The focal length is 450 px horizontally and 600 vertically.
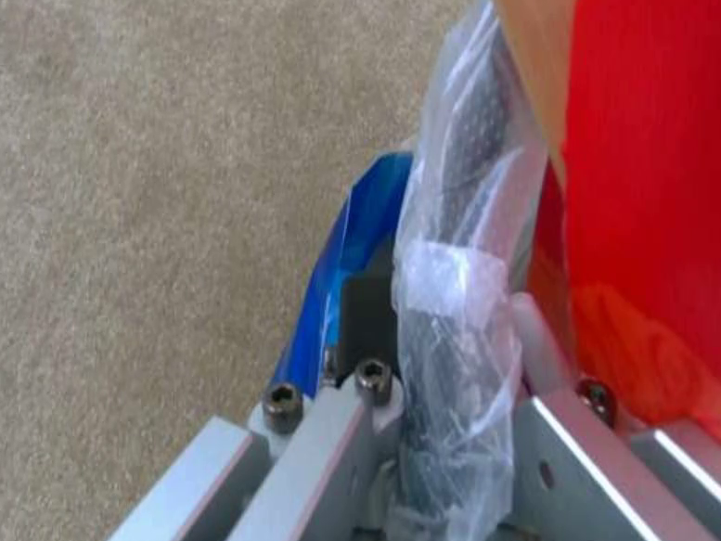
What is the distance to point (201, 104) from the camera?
42.2 centimetres

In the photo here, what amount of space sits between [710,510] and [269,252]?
357 millimetres

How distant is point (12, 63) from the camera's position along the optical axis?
395mm

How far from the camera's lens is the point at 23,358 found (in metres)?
0.339

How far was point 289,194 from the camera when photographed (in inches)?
16.42

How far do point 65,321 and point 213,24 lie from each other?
0.815 feet

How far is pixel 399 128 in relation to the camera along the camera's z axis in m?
0.460

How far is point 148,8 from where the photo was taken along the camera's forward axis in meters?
0.437

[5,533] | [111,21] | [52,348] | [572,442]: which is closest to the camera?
[572,442]

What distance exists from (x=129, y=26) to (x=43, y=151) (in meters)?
0.120

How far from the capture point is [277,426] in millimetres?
92

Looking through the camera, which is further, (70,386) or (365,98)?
(365,98)

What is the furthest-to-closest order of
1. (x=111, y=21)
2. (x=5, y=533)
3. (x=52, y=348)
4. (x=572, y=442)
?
(x=111, y=21), (x=52, y=348), (x=5, y=533), (x=572, y=442)

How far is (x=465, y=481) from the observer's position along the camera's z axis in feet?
0.310

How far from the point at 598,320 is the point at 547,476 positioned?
0.033m

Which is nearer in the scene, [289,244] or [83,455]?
[83,455]

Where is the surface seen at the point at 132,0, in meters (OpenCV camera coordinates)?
(-0.222, -0.197, 0.435)

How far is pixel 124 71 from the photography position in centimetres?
41.5

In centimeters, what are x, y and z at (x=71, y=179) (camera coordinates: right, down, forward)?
(-24.4, -5.8, 38.1)

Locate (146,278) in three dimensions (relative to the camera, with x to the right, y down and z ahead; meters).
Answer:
(-0.177, 0.005, 0.372)

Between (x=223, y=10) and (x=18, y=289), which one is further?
(x=223, y=10)

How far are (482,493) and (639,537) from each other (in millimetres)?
34

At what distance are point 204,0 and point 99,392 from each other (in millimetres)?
297
